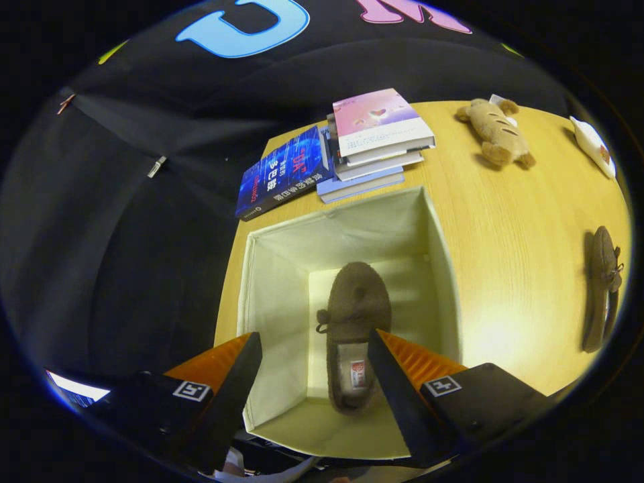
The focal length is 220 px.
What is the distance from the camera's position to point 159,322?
607 mm

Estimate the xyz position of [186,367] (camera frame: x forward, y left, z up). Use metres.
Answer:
(0.083, 0.073, -0.077)

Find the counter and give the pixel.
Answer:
[511,221]

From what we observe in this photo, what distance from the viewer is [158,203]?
2.222ft

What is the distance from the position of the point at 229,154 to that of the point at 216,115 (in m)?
0.230

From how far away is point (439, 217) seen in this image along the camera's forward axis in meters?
0.329

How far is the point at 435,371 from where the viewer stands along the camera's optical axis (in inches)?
3.15

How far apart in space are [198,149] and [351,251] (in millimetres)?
846

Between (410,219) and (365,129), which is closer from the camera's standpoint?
(410,219)

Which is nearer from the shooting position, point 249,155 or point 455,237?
point 455,237

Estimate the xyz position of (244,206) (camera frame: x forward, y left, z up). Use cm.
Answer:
(50.8, 18.8, 10.0)

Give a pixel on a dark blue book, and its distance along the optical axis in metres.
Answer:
[282, 173], 0.448 metres

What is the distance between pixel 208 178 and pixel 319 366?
0.923 meters

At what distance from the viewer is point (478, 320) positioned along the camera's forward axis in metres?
0.232

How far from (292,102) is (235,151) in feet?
1.175

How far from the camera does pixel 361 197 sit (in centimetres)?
41.0

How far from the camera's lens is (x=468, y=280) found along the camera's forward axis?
0.265 metres

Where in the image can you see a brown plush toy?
[496,133]

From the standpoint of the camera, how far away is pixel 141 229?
0.616 m

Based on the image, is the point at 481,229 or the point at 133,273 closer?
the point at 481,229

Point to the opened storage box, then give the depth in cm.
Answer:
(277, 296), 27.1 cm
